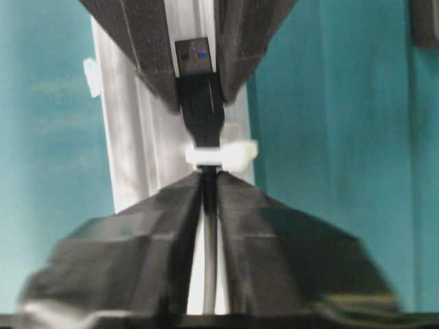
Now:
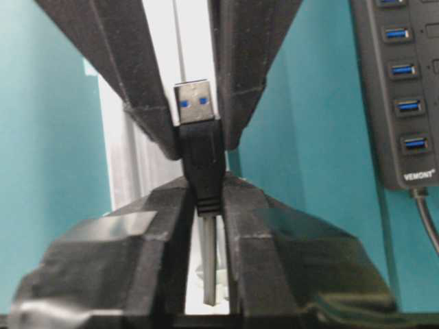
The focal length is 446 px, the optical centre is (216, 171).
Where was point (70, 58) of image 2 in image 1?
out of view
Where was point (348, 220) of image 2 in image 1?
[370, 81]
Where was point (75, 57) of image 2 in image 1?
out of view
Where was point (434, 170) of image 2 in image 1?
out of view
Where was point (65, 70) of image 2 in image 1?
out of view
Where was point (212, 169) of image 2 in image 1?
moved
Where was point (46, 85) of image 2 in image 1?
out of view
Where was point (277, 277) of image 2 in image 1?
on the gripper
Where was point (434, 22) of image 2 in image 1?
out of view
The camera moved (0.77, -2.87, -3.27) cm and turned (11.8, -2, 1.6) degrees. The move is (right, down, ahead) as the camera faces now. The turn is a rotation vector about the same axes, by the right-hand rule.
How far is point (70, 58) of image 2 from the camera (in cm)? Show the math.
Same point in image 1: out of view, so can't triangulate
Depth ≈ 25.0 cm
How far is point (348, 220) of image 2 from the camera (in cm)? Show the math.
Same point in image 1: (370, 81)
Lens distortion: small
Without the rotation = (370, 81) rotated by (-11.8, 2, -1.6) degrees = (383, 169)
Disparity in y = 169 - 220 = -51 px
Pixels from centre = 169 - 171 = -2 px
Depth = (focal length · move down - pixels from centre · move ahead) / disparity = (446 · (-2.87) - (-2) · (-3.27)) / (-51) = (-1280.02 - 6.54) / (-51) = -1286.56 / (-51) = 25.2 cm
